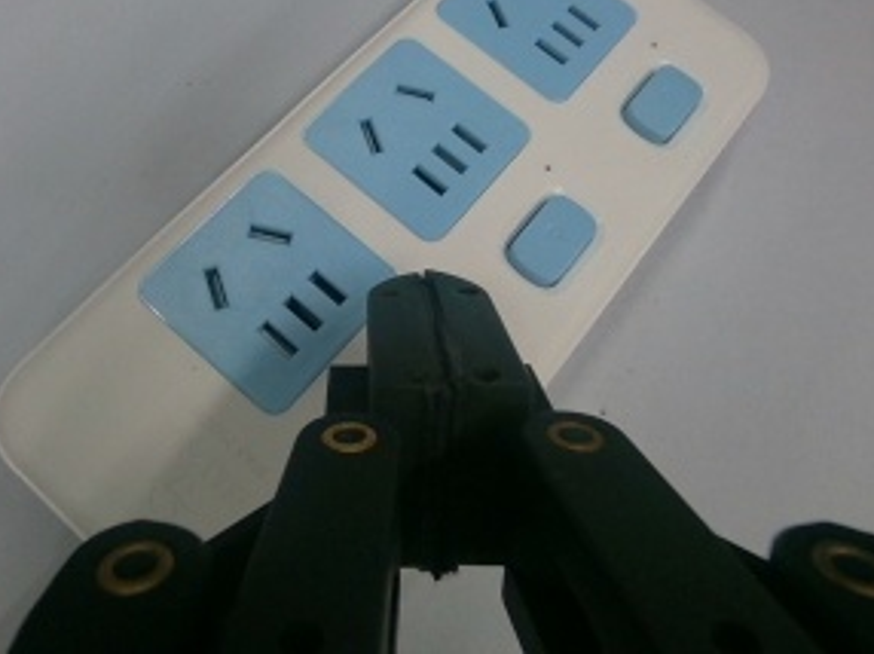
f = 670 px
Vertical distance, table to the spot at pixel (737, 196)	0.0 cm
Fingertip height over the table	3.4 cm
